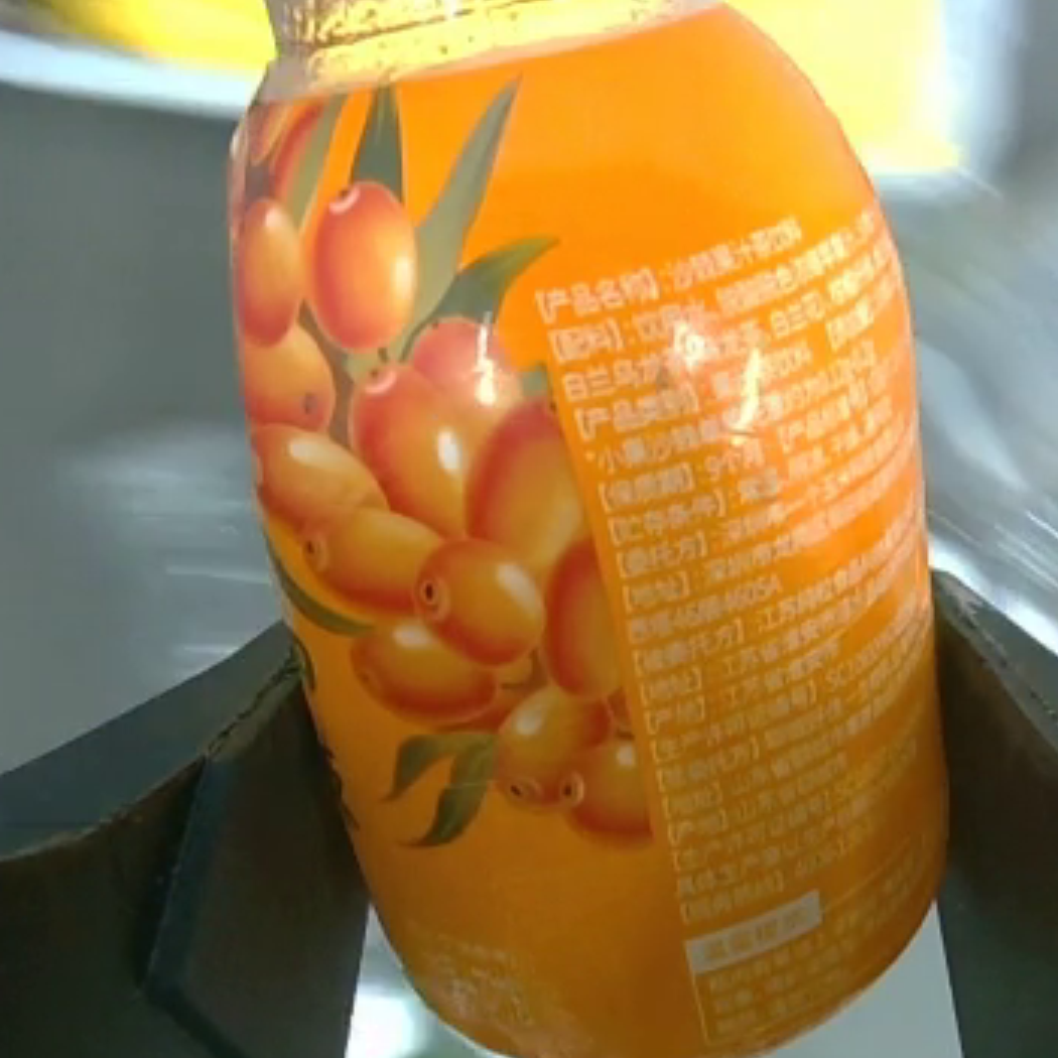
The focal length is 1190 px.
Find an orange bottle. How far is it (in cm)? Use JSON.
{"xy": [575, 309], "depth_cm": 8.4}
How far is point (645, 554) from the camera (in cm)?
8.7
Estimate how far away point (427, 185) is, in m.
0.085
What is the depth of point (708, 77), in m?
0.090
